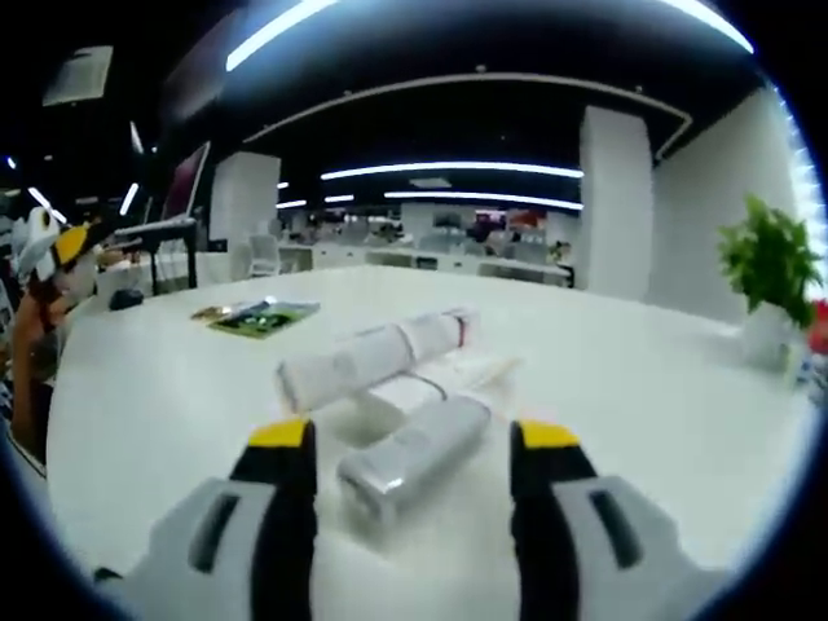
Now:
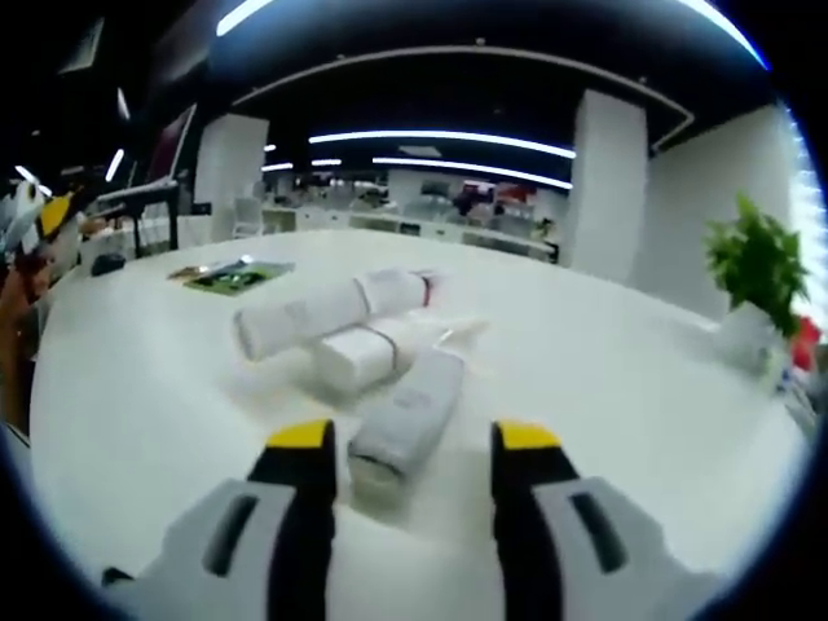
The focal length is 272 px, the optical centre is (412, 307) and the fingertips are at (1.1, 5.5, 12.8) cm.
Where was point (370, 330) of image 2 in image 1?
[415, 377]
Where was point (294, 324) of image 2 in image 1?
[339, 375]
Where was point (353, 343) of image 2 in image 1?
[401, 392]
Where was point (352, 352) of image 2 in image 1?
[401, 402]
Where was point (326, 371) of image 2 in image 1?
[374, 422]
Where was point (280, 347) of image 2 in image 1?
[326, 400]
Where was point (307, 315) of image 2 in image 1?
[352, 365]
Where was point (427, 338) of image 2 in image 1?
[470, 381]
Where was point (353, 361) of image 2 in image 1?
[403, 411]
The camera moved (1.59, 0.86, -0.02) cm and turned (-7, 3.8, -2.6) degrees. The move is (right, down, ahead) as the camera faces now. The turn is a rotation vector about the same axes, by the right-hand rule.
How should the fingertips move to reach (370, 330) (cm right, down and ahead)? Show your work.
Match in image 1: (415, 377)
Lens distortion: small
Corrected for the turn = (415, 377) rotated by (7, -3.8, 2.6) degrees = (395, 342)
Shift in x = 395 − 370 = 25 px
Pixels from centre = 395 − 412 = -17 px
Depth = (focal length × move right − pixels from centre × move ahead) / shift = (272 × 1.59 − (-17) × (-0.02)) / 25 = (432.48 − 0.34) / 25 = 432.14 / 25 = 17.3 cm
Right of the camera = (x − centre x) × depth / focal length = (370 − 412) × 17.3 / 272 = -2.7 cm
Down from the camera = (y − centre y) × depth / focal length = (330 − 307) × 17.3 / 272 = 1.5 cm
From the fingertips = (right, down, depth) − fingertips = (-2.7, 1.5, 17.3) − (1.1, 5.5, 12.8) = (-3.8, -4.0, 4.5) cm
Between the fingers? no
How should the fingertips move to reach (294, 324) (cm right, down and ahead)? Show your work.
Match in image 1: (339, 375)
Lens distortion: too large to triangulate
Depth ≈ 14.0 cm
Right of the camera ≈ -6.5 cm
Down from the camera ≈ 0.9 cm
From the fingertips = (right, down, depth) − fingertips = (-6.5, 0.9, 14.0) − (1.1, 5.5, 12.8) = (-7.6, -4.6, 1.2) cm
Between the fingers? no
